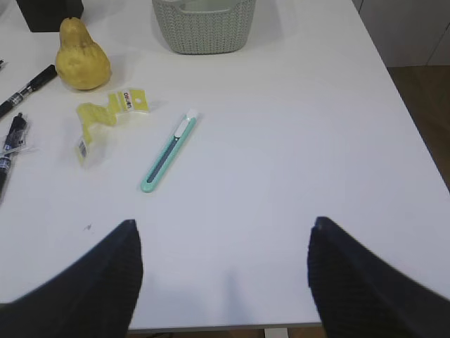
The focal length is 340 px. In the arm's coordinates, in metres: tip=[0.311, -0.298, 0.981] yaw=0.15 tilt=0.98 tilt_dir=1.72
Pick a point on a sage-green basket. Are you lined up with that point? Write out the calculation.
Sage-green basket: at (195, 26)
Going straight down, the gripper lands at: (220, 314)
Error right in the picture ≈ -0.032 m
Error up in the picture ≈ 0.362 m
Picture right, in the arm's axes = (cos(yaw), sin(yaw)) = (cos(0.15), sin(0.15)) = (0.989, 0.149)
Picture up, in the arm's axes = (-sin(yaw), cos(yaw)) = (-0.149, 0.989)
Move = error right * picture right + error up * picture up = -0.032 * (0.989, 0.149) + 0.362 * (-0.149, 0.989) = (-0.086, 0.353) m
New position = tip + move = (0.311, -0.298) + (-0.086, 0.353) = (0.225, 0.055) m
Length of the move = sqrt((-0.086)^2 + 0.353^2) = 0.363 m
Lined up (within 0.02 m)? 0.363 >= 0.02, so no
